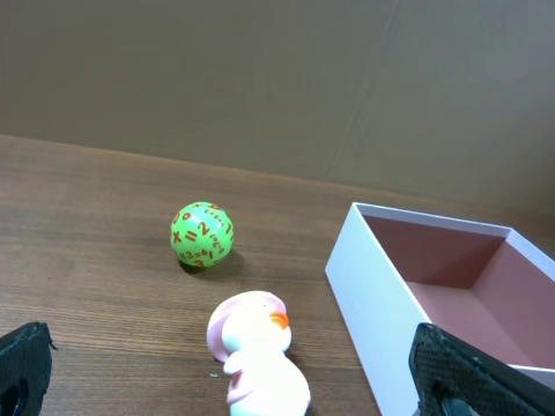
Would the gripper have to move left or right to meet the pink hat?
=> Right.
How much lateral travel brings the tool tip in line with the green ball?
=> Left 2.9 cm.
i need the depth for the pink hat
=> 29.6 cm.
